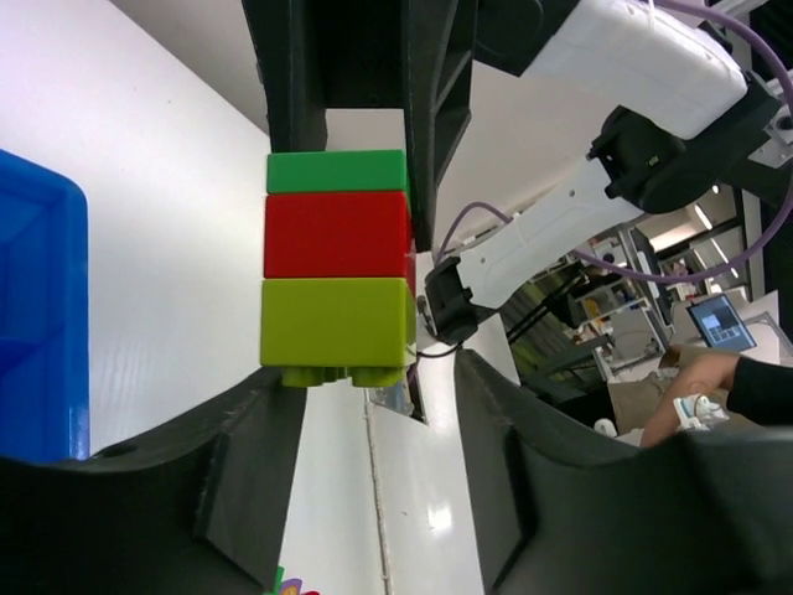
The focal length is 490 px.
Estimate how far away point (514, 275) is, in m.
0.53
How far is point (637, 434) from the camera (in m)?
1.04
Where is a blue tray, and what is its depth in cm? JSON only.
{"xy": [42, 205], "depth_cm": 26.7}
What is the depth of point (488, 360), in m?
1.00
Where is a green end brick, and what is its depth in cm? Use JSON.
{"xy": [328, 170], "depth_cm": 10.8}
